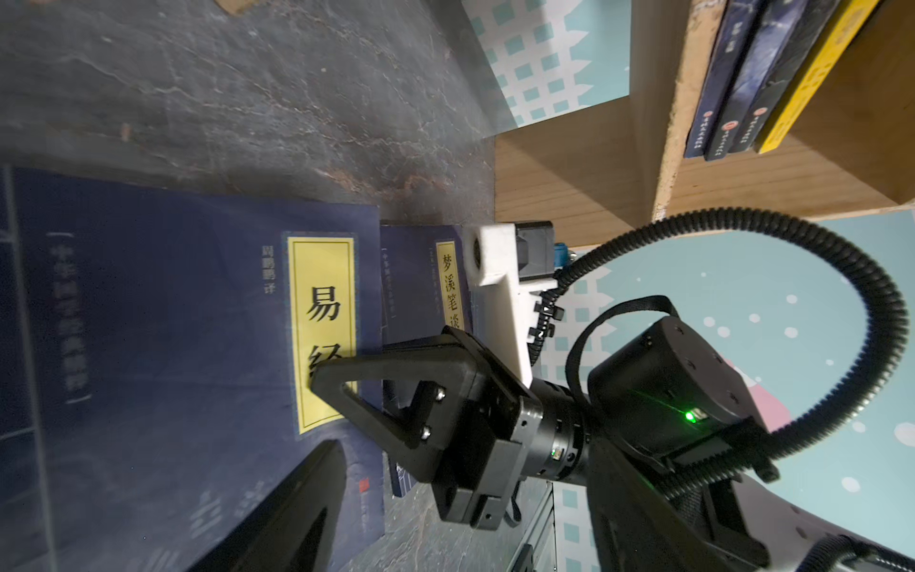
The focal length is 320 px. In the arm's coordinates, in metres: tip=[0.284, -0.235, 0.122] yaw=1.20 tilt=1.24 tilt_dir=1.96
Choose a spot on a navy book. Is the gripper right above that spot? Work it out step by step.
Navy book: at (176, 302)
Going straight down, the gripper lands at: (245, 432)
Error right in the image ≈ -0.032 m
Error up in the image ≈ 0.047 m
Image right, in the arm's axes = (cos(yaw), sin(yaw)) = (cos(1.20), sin(1.20)) = (0.362, 0.932)
Image up, in the arm's axes = (-sin(yaw), cos(yaw)) = (-0.932, 0.362)
Move = error right * image right + error up * image up = -0.032 * (0.362, 0.932) + 0.047 * (-0.932, 0.362) = (-0.055, -0.013) m
Target = tip + move = (0.284, -0.235) + (-0.055, -0.013) = (0.229, -0.248) m
Distance to move = sqrt((-0.055)^2 + (-0.013)^2) = 0.057 m
Lined up (within 0.02 m)? 0.057 >= 0.02, so no
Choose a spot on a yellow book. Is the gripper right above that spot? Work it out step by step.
Yellow book: at (821, 62)
Going straight down, the gripper lands at: (245, 432)
Error right in the image ≈ 0.107 m
Error up in the image ≈ 0.165 m
Image right, in the arm's axes = (cos(yaw), sin(yaw)) = (cos(1.20), sin(1.20)) = (0.362, 0.932)
Image up, in the arm's axes = (-sin(yaw), cos(yaw)) = (-0.932, 0.362)
Move = error right * image right + error up * image up = 0.107 * (0.362, 0.932) + 0.165 * (-0.932, 0.362) = (-0.115, 0.159) m
Target = tip + move = (0.284, -0.235) + (-0.115, 0.159) = (0.169, -0.076) m
Distance to move = sqrt((-0.115)^2 + 0.159^2) = 0.196 m
Lined up (within 0.02 m)? 0.196 >= 0.02, so no
